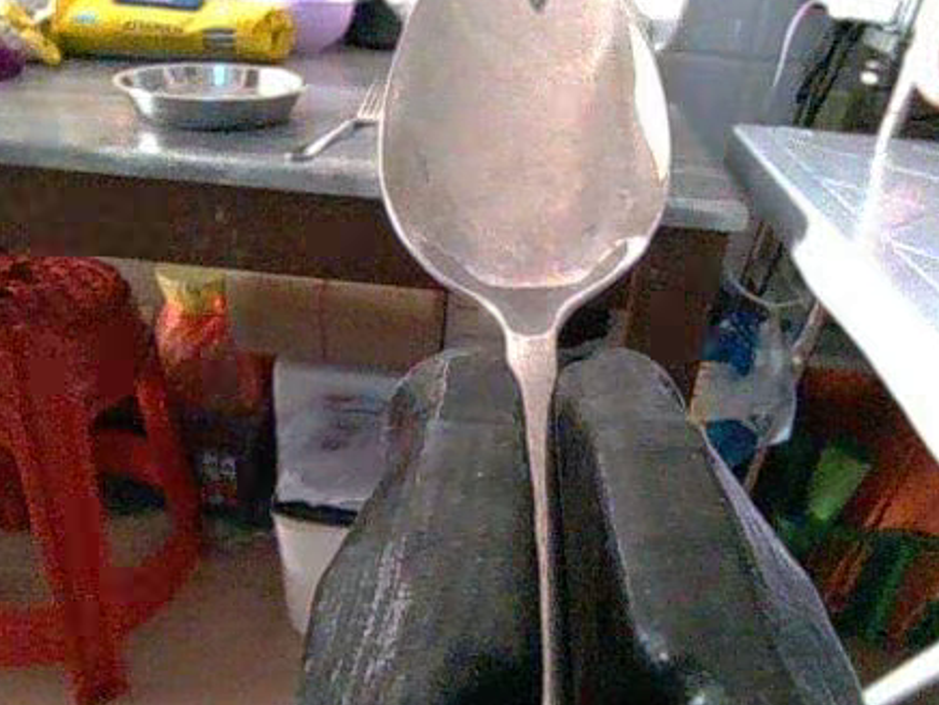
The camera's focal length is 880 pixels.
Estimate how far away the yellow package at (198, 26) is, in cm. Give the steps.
Real size ≈ 25.6 cm
Opposite edges: (52, 18), (293, 32)
Size in the image = √((293 − 52)² + (32 − 18)²) = 241 px
Depth = focal length × real size / size in the image = 880 × 25.6 / 241 = 93.5 cm
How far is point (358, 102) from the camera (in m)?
0.85
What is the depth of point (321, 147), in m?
0.68
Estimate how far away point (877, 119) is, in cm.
97.0
